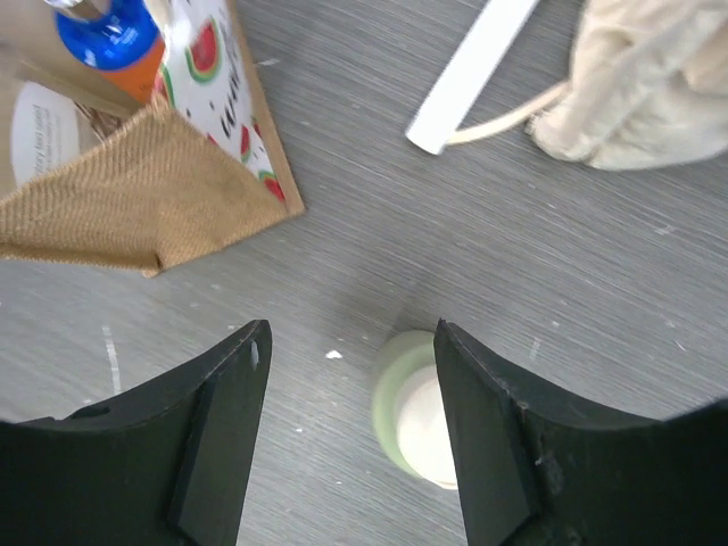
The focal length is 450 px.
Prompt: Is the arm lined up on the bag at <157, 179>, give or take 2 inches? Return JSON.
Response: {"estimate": false}

